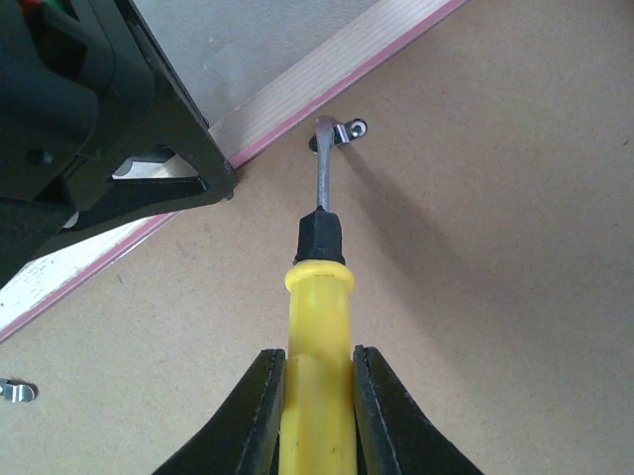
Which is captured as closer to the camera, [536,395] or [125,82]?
[125,82]

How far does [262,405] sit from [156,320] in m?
0.11

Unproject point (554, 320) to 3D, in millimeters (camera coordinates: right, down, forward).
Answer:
(86, 31, 139)

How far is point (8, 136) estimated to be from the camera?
1.75 inches

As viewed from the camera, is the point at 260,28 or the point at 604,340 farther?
the point at 260,28

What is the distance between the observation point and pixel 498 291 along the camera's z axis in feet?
0.46

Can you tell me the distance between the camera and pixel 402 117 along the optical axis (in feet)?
0.47

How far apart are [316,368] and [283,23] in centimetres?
13.9

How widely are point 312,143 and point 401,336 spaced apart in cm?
8.1

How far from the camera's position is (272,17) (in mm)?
159

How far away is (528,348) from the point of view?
0.461 ft

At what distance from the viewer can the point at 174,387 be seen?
0.16 m

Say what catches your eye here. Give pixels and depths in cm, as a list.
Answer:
- yellow-handled screwdriver (317, 327): 9.1 cm

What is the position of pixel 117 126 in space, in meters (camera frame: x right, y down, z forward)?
(-0.034, -0.019, 0.066)

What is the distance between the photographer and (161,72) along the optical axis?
6.9 centimetres

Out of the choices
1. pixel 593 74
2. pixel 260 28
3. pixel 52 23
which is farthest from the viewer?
pixel 260 28

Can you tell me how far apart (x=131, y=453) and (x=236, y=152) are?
0.14 meters

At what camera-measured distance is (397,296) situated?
147 millimetres
